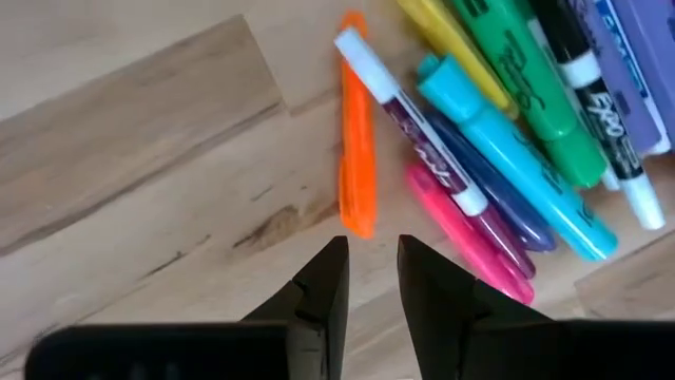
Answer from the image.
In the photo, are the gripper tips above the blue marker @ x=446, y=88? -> No.
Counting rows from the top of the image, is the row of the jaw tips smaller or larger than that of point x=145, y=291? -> Smaller.
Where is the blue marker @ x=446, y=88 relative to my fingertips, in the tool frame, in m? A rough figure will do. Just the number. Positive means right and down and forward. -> (0.03, -0.05, 0.04)
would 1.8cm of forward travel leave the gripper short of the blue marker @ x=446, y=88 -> Yes.
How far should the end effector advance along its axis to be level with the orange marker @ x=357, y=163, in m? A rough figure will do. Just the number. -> 0.04
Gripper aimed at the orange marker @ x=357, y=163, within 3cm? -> Yes.
